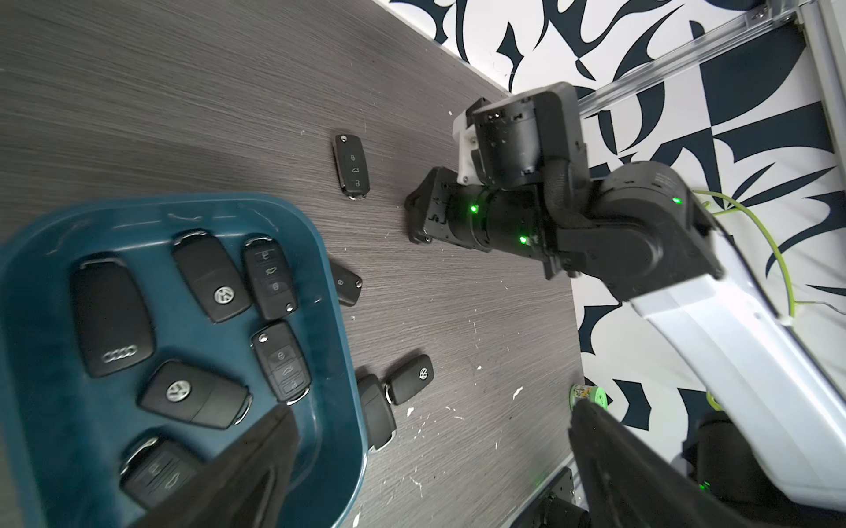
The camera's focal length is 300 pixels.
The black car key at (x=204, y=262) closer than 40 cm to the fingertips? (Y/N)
Y

